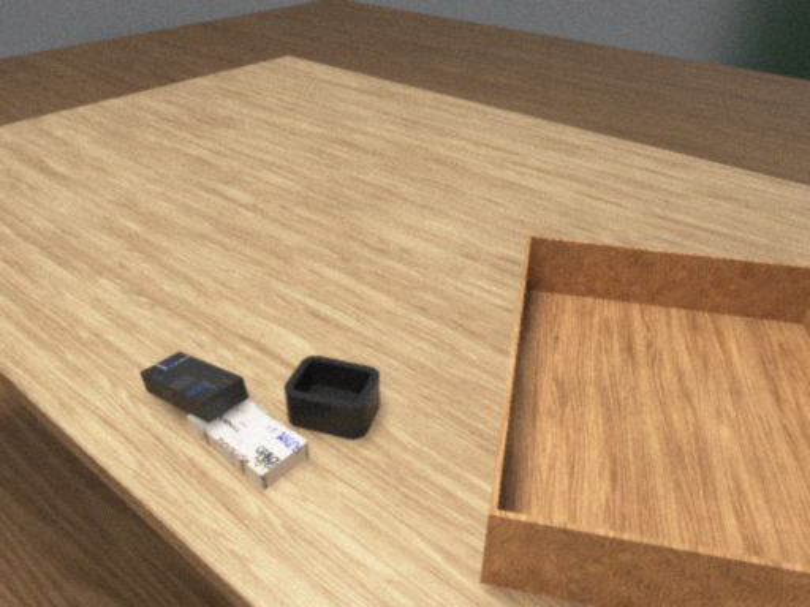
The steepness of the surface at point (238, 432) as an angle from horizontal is 0 degrees.
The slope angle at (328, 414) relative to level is 90 degrees.
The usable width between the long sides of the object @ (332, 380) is 4 cm.
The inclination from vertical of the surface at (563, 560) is 0 degrees.
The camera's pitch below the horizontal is 34 degrees.
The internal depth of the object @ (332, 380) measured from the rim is 3 cm.
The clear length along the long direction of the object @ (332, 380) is 6 cm.
